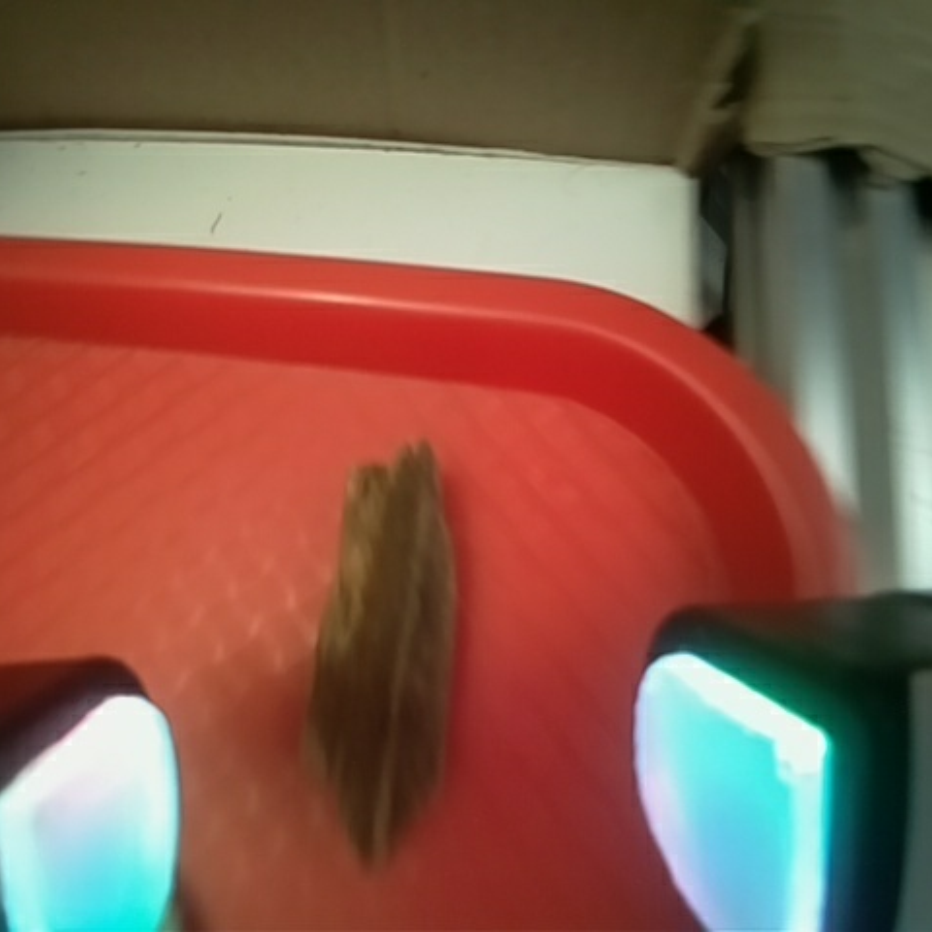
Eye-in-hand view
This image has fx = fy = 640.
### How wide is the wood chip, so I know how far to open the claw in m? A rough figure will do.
approximately 0.02 m

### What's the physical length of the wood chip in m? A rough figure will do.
approximately 0.07 m

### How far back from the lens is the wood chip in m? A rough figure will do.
approximately 0.10 m

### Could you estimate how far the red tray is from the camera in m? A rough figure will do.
approximately 0.13 m

